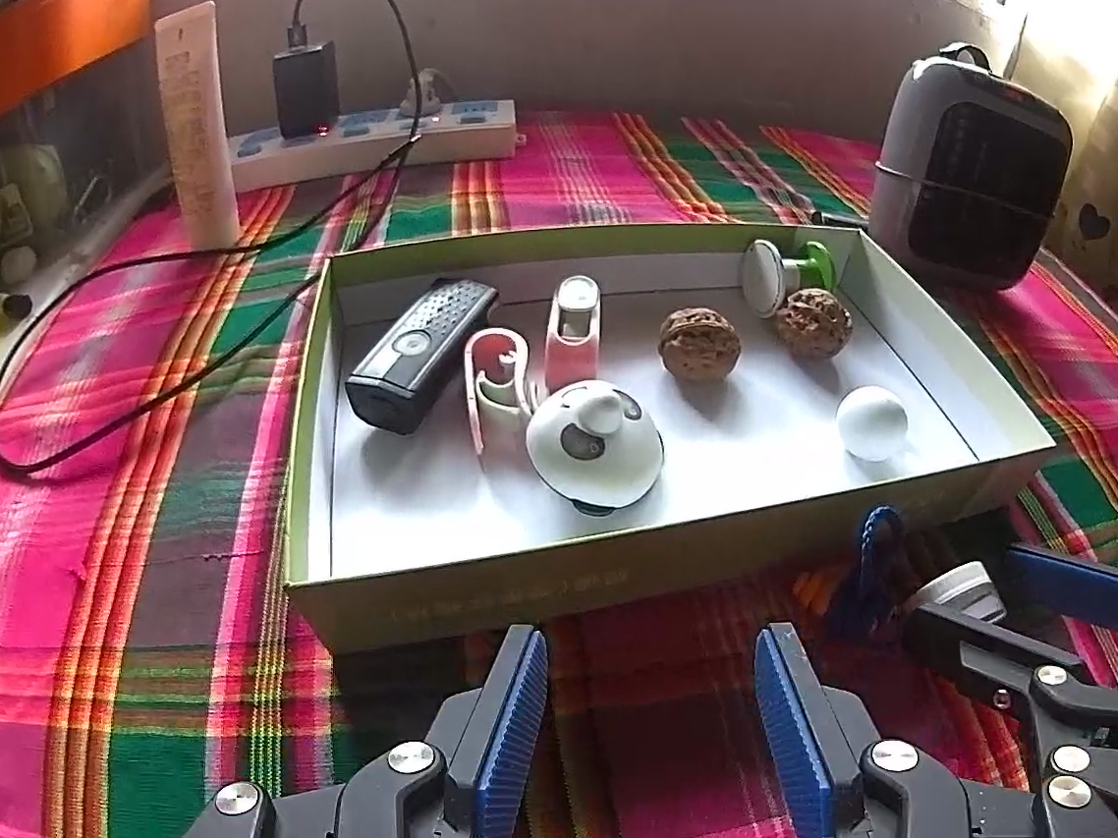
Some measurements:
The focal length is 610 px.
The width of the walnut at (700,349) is 3.0 cm.
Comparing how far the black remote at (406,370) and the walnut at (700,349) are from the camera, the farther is the walnut.
